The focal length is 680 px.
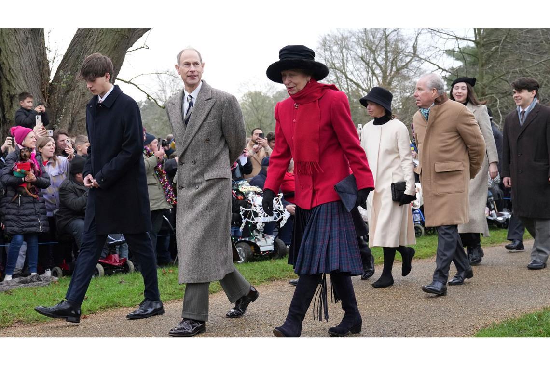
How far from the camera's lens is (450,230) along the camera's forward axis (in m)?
7.02

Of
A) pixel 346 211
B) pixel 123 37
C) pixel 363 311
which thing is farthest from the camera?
pixel 123 37

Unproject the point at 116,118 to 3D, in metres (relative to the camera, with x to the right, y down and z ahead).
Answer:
(-1.39, -0.57, 5.94)

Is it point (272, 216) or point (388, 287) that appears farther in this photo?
point (272, 216)

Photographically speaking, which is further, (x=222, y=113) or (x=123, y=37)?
(x=123, y=37)

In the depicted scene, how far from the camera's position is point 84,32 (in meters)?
12.8

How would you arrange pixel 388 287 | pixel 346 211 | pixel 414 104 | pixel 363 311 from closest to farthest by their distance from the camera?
pixel 346 211 → pixel 363 311 → pixel 388 287 → pixel 414 104

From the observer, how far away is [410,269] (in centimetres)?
764

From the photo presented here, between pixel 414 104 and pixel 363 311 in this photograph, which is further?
pixel 414 104

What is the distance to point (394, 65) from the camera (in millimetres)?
23094

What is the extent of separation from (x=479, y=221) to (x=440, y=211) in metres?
1.87

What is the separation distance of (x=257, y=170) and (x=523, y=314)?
262 inches

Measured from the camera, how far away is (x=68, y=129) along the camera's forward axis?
12.8m

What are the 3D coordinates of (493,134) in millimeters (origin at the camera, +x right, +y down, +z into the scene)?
(3296, -730, 10180)

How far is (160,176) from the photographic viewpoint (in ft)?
31.2

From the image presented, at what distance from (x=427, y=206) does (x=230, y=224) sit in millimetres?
2527

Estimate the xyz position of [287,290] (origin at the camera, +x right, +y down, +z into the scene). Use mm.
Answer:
(137, 1193, 7512)

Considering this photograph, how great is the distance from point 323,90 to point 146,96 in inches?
516

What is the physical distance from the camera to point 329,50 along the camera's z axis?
77.8ft

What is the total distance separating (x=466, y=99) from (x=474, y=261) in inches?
85.0

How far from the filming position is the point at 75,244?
30.9ft

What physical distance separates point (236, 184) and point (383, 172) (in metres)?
3.57

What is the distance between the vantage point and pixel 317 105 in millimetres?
5059
